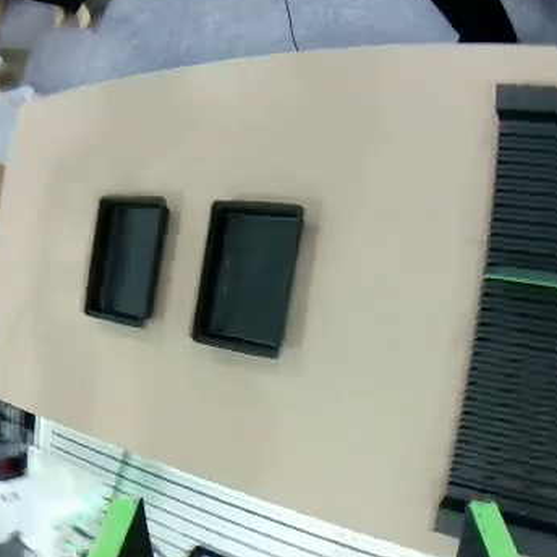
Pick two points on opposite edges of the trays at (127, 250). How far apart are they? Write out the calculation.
Actual size ≈ 18.8 cm
Endpoints: (117, 320), (135, 197)
Apparent size = √((135 − 117)² + (320 − 197)²) = 124 px
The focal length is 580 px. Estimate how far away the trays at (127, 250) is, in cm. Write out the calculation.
Distance from the camera = focal length × actual size / apparent size = 580 × 18.8 / 124 = 87.9 cm
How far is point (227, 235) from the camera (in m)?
0.762
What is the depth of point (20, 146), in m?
1.003
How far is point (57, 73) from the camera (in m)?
2.245
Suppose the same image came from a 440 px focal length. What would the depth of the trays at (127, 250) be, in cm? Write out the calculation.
Distance from the camera = focal length × actual size / apparent size = 440 × 18.8 / 124 = 66.7 cm
